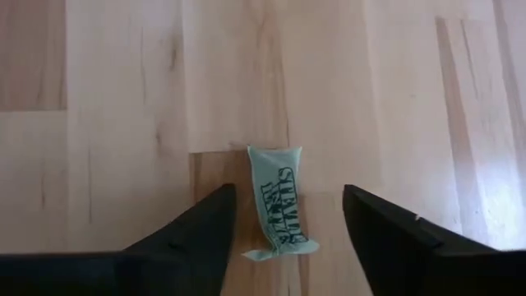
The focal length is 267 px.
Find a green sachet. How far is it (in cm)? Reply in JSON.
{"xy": [278, 203], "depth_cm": 10.9}
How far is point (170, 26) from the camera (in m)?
0.112
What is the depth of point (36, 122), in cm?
9.7
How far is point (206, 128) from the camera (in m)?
0.111
